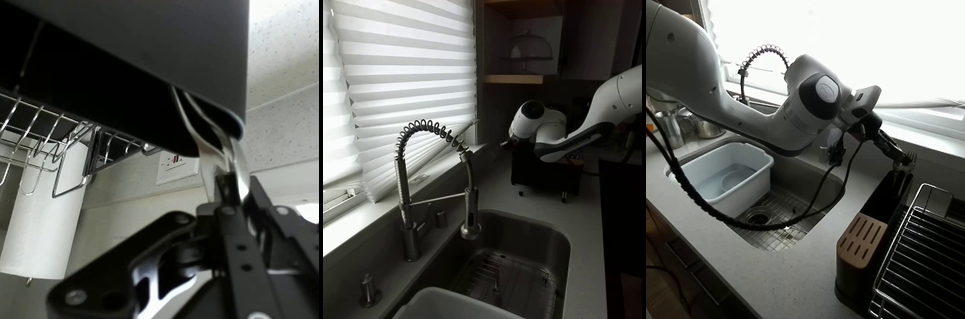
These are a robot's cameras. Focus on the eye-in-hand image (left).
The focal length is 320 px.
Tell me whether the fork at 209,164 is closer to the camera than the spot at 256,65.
yes
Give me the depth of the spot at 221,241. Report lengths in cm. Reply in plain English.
Relative to the camera, the spot at 221,241 sits at a depth of 9.9 centimeters.
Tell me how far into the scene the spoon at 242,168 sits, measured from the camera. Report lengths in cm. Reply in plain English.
The spoon at 242,168 sits 14.8 centimeters from the camera.
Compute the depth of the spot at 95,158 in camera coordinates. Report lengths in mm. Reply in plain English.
The depth of the spot at 95,158 is 414 millimeters.
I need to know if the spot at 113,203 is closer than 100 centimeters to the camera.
yes
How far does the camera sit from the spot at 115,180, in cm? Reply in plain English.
The distance between the lens and the spot at 115,180 is 83.7 centimeters.
